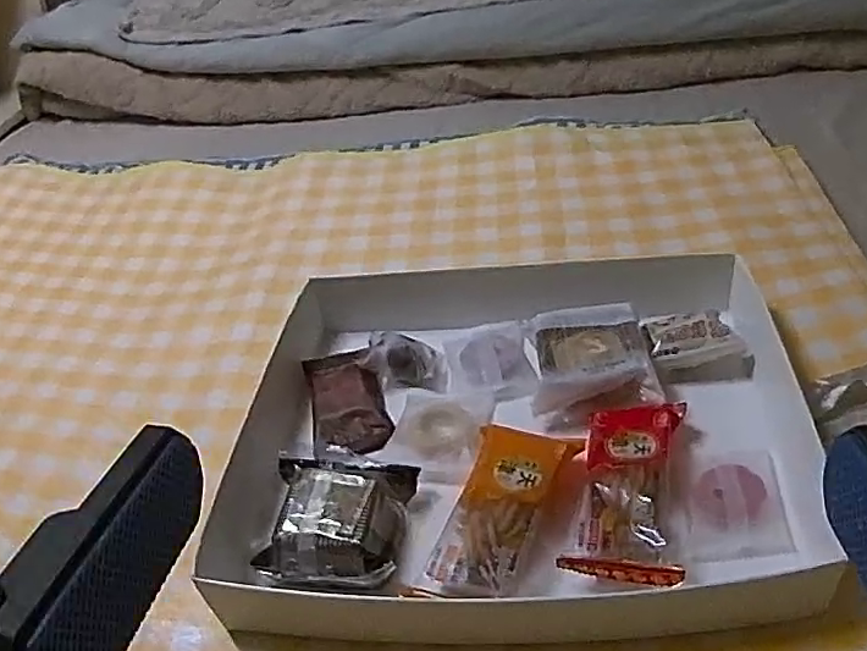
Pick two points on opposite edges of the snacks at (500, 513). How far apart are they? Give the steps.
Actual size ≈ 4.1 cm
Endpoints: (459, 496), (534, 527)
Apparent size = √((534 - 459)² + (527 - 496)²) = 81 px
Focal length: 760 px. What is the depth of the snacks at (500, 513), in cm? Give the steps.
Distance = focal length × actual size / apparent size = 760 × 4.1 / 81 = 38.5 cm
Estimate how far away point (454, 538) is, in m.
0.346
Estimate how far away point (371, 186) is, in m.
0.732
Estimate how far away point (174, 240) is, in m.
0.676
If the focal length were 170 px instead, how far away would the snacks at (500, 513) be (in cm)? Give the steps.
Distance = focal length × actual size / apparent size = 170 × 4.1 / 81 = 8.6 cm
